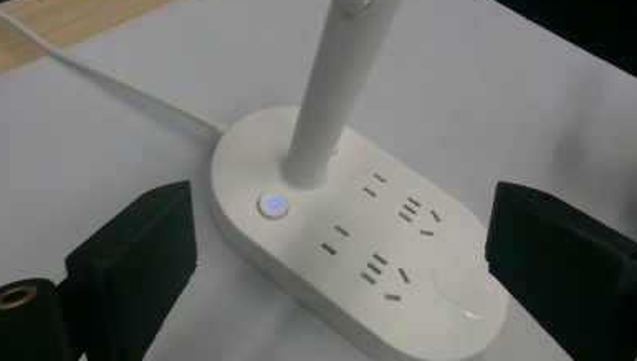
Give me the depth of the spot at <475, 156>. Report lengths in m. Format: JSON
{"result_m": 0.288}
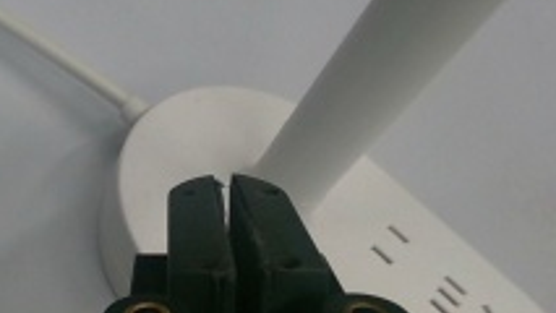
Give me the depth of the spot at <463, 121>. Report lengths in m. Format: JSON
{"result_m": 0.320}
